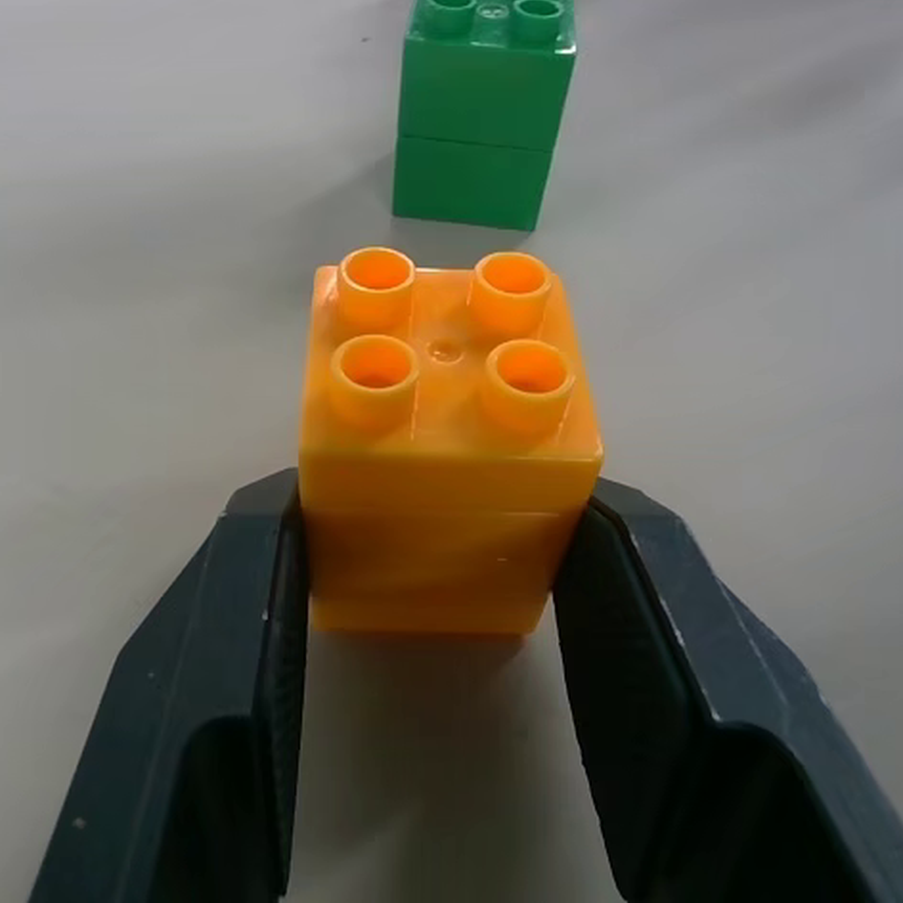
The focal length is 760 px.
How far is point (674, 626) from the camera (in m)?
0.064
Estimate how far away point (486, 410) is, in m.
0.079
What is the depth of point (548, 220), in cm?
16.5
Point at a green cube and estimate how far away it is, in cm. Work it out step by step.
Position in the image: (486, 66)
Endpoints: (404, 58), (572, 68)
Apparent size = √((572 - 404)² + (68 - 58)²) = 168 px
Physical size ≈ 3.1 cm
Depth = focal length × physical size / apparent size = 760 × 3.1 / 168 = 14.0 cm
